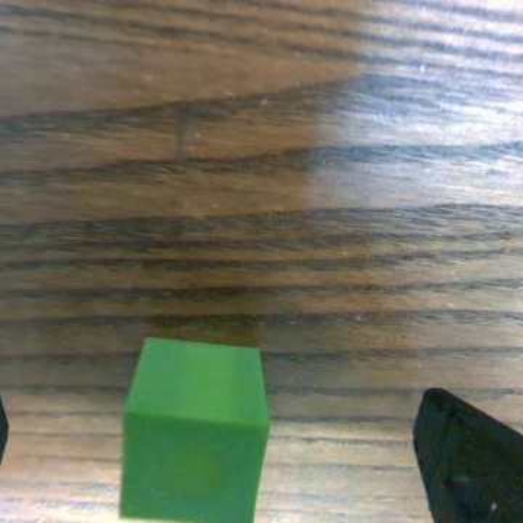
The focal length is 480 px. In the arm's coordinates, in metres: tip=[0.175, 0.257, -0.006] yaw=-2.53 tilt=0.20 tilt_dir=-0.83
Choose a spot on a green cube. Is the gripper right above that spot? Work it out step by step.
Green cube: at (196, 427)
Going straight down, the gripper lands at: (208, 412)
Error right in the picture ≈ -0.001 m
Error up in the picture ≈ 0.007 m (measured parallel to the ground, though from here the point appears below the landing spot)
Picture right, in the arm's axes = (cos(yaw), sin(yaw)) = (cos(-2.53), sin(-2.53)) = (-0.819, -0.574)
Picture up, in the arm's axes = (-sin(yaw), cos(yaw)) = (0.574, -0.819)
Move = error right · picture right + error up · picture up = -0.001 · (-0.819, -0.574) + 0.007 · (0.574, -0.819) = (0.005, -0.005) m
New position = tip + move = (0.175, 0.257) + (0.005, -0.005) = (0.180, 0.252) m
Distance to move = √(0.005² + (-0.005)²) = 0.007 m
Lined up (within 0.02 m)? 0.007 < 0.02, so yes
